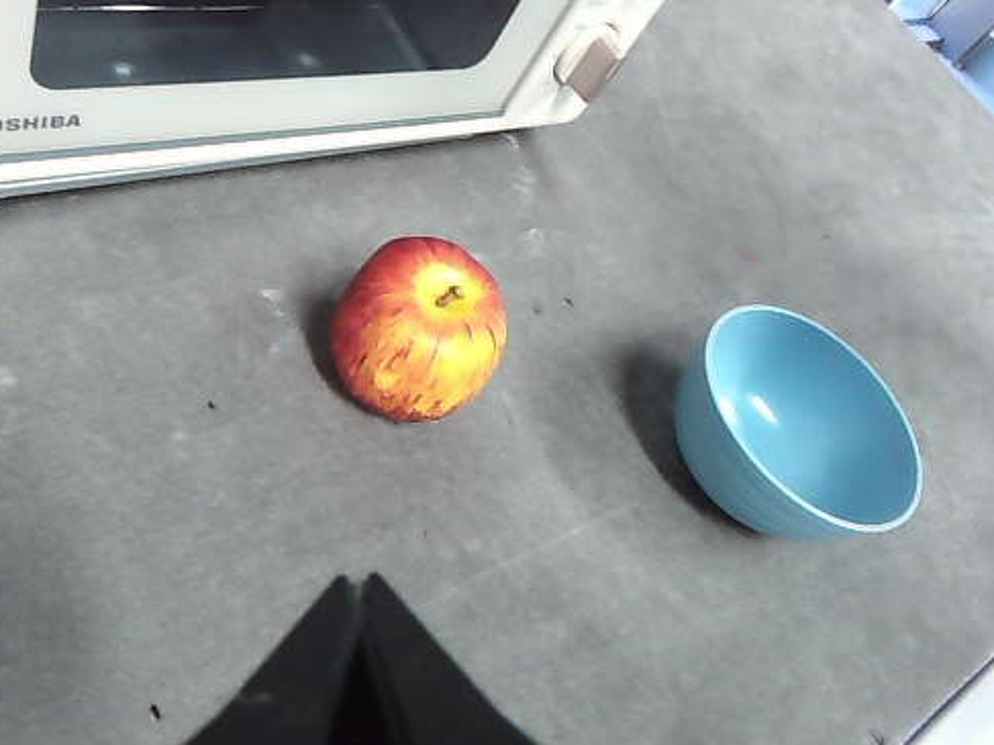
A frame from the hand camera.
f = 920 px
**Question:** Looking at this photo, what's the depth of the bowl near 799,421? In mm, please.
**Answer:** approx. 490 mm

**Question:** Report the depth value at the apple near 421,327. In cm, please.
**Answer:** approx. 36.9 cm

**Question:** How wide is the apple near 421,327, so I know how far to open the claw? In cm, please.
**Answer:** approx. 7.7 cm

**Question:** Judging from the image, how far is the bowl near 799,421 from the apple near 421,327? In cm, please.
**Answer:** approx. 24.3 cm

